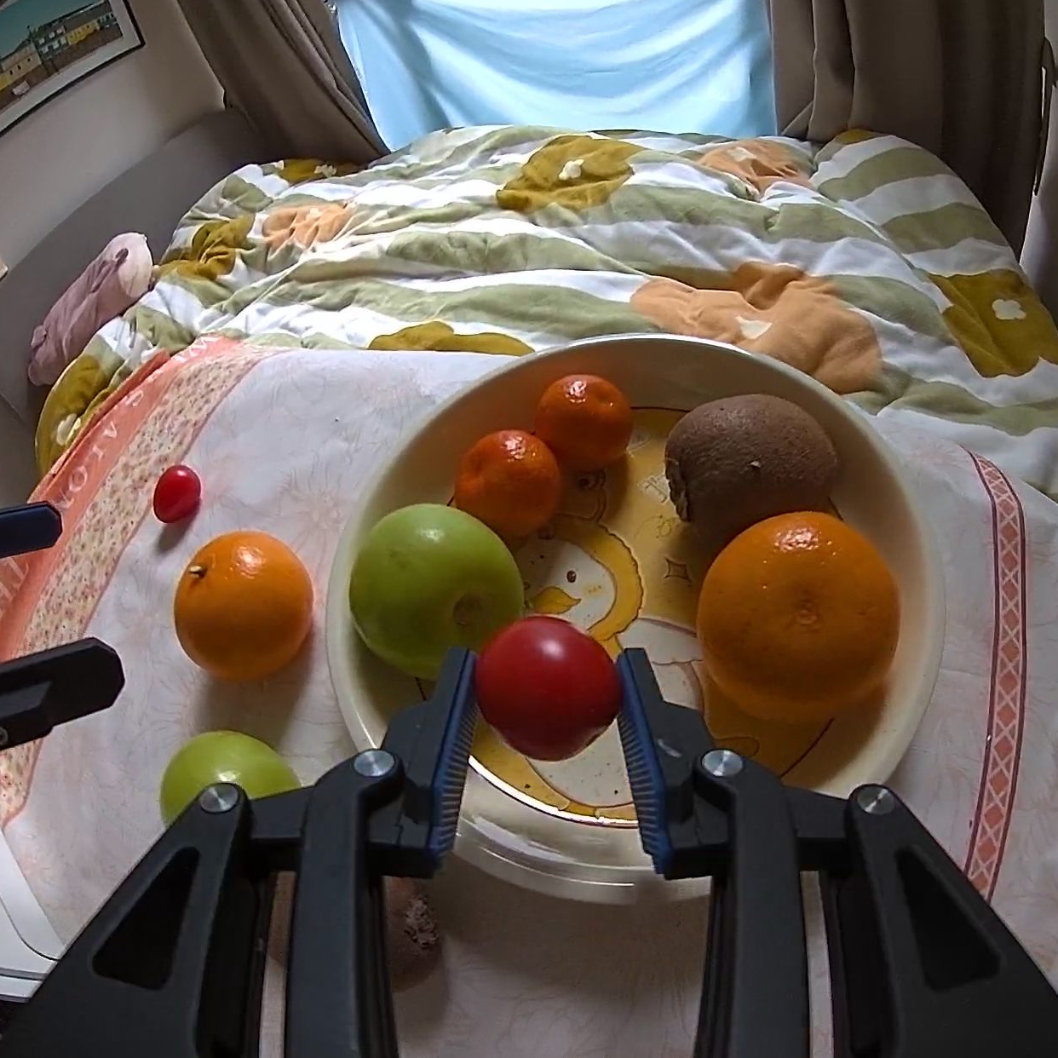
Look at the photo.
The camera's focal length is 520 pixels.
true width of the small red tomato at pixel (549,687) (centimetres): 3.1
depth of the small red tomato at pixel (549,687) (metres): 0.103
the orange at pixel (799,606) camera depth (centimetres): 11.5
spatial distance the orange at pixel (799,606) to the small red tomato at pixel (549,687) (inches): 2.5
